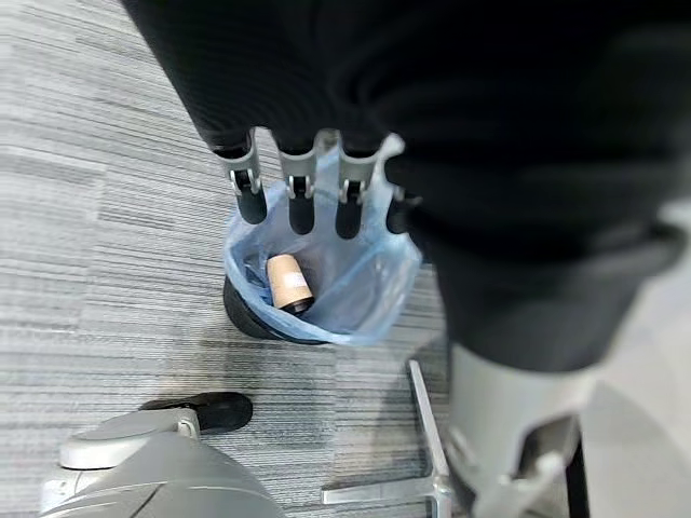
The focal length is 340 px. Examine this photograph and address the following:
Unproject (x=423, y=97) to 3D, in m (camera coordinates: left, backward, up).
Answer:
(-0.011, -0.054, 0.029)

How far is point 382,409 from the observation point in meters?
0.655

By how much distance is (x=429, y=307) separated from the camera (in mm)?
734

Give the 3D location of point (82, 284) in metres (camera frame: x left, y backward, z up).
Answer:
(0.406, -0.510, -0.009)

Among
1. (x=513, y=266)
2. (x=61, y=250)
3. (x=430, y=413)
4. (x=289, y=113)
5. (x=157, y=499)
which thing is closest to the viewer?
(x=513, y=266)

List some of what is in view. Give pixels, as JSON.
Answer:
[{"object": "blue bag", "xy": [373, 287]}, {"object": "brown paper cup", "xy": [288, 282]}]

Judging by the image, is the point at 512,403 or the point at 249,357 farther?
the point at 249,357

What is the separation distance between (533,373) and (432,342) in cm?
68.3

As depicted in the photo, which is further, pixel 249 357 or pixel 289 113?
pixel 249 357

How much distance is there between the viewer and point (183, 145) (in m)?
0.589

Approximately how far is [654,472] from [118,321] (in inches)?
39.01

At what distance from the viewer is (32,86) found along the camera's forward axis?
52.5 centimetres

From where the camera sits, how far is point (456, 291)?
0.065m

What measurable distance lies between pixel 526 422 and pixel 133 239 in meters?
0.616

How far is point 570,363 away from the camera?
0.062m

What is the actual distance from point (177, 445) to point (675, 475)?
833 millimetres

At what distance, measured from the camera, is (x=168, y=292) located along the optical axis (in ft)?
1.801

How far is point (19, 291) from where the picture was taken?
481 mm
